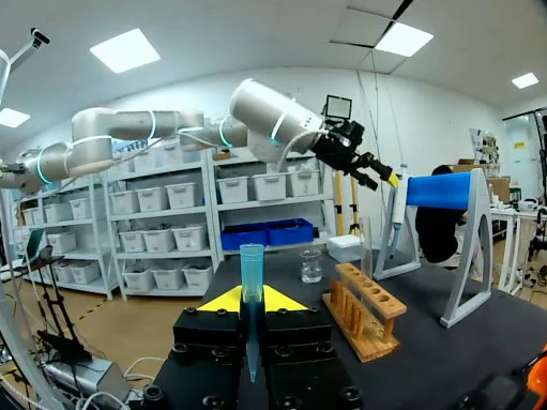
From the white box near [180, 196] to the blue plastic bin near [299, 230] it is 45.6 inches.
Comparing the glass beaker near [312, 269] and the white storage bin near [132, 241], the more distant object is the white storage bin.
